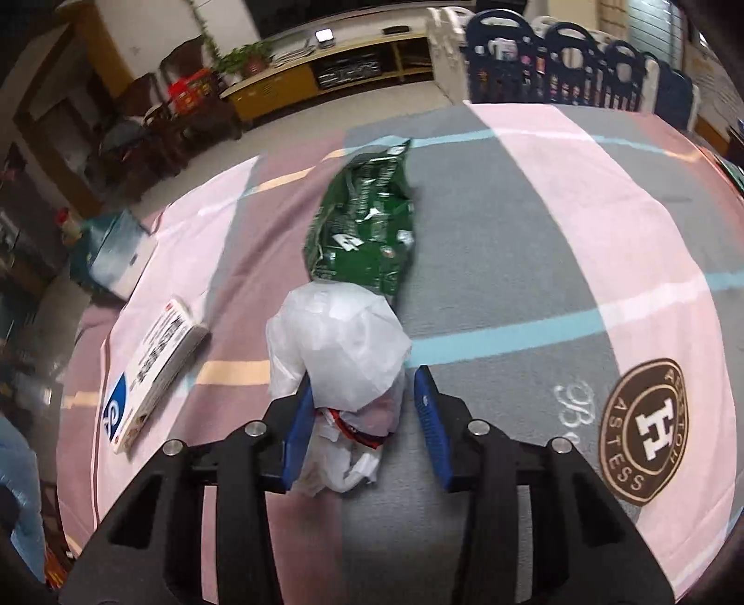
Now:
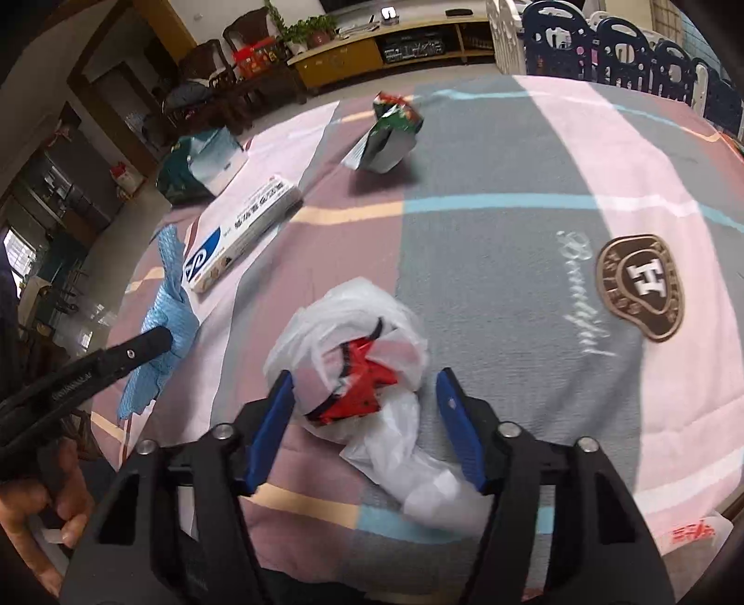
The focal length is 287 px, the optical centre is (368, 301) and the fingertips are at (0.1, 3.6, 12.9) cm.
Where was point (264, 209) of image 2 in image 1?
[164, 359]
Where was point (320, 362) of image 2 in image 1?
out of view
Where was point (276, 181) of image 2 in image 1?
[174, 313]
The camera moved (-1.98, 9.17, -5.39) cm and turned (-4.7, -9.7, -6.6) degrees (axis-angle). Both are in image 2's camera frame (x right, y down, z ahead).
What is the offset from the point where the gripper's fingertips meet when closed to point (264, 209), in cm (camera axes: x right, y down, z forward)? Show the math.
In image 1: (164, 359)
Lens distortion: too large to triangulate
Estimated depth ~ 23.1 cm
Right of the camera ~ -9.2 cm
Down from the camera ~ -8.1 cm
From the fingertips = (right, down, depth) - fingertips = (-9.2, -8.1, 23.1) - (0.1, 3.6, 12.9) = (-9.3, -11.7, 10.2) cm
Would the fingertips close on that exact spot? no
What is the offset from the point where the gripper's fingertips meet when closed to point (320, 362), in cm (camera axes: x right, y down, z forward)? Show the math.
In image 1: out of view, so can't triangulate
Estimated depth ~ 11.1 cm
Right of the camera = (x - centre x) * depth / focal length = (320 - 368) * 11.1 / 287 = -1.9 cm
Down from the camera = (y - centre y) * depth / focal length = (362 - 301) * 11.1 / 287 = 2.4 cm
From the fingertips = (right, down, depth) - fingertips = (-1.9, 2.4, 11.1) - (0.1, 3.6, 12.9) = (-2.0, -1.2, -1.8) cm
Would the fingertips close on that exact spot? maybe
